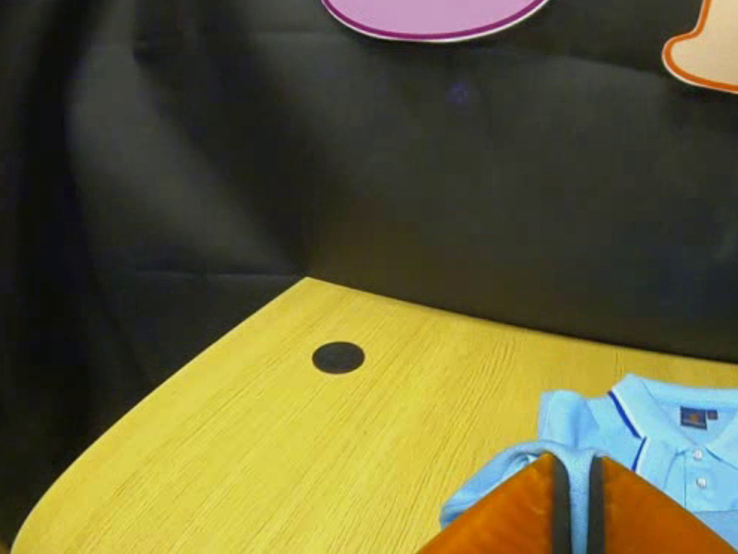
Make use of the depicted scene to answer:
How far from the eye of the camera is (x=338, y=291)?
59.3cm

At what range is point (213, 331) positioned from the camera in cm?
68.0

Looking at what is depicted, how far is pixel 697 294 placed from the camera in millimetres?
384

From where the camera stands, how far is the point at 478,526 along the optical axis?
10.0 centimetres

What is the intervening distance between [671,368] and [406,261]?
1.040 feet

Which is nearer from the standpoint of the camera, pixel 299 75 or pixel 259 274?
pixel 299 75

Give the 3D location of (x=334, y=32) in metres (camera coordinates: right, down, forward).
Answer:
(-0.064, -0.279, 0.444)

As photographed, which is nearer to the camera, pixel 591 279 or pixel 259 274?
pixel 591 279

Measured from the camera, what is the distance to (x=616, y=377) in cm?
40.7

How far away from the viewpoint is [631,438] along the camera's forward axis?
321 millimetres

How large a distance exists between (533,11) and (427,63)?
114 mm

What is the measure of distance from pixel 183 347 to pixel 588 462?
68.7 centimetres

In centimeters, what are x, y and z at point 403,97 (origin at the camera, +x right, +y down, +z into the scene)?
(2.2, -19.7, 44.3)

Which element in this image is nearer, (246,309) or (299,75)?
(299,75)

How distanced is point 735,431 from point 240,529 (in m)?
0.404

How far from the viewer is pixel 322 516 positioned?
0.295 meters

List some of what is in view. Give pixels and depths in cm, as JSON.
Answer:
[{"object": "wooden table", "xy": [261, 466], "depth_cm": 33.9}]

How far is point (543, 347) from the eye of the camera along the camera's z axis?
46.5cm
